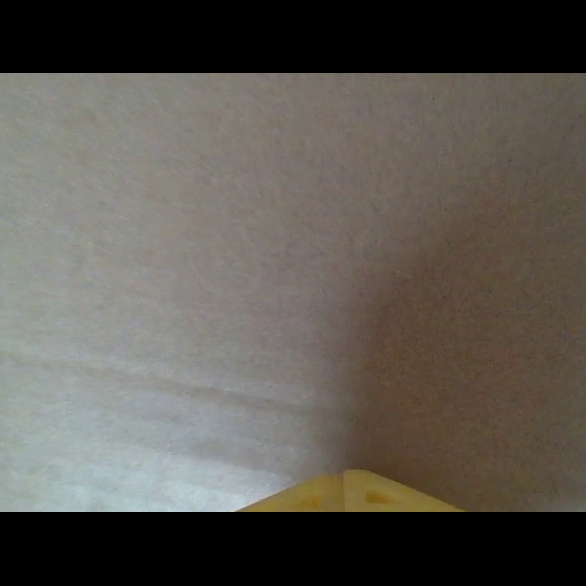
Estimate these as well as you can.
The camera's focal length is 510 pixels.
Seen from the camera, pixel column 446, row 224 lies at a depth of 0.09 m.
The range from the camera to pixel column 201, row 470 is 0.11 m.
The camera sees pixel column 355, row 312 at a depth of 0.09 m.
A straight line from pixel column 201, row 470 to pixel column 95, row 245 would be 0.05 m long.
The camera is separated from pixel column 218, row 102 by 0.09 m.
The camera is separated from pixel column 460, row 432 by 0.09 m.
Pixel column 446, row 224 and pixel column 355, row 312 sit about 0.02 m from each other.
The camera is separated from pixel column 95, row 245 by 0.11 m.
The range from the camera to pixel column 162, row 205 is 0.10 m.
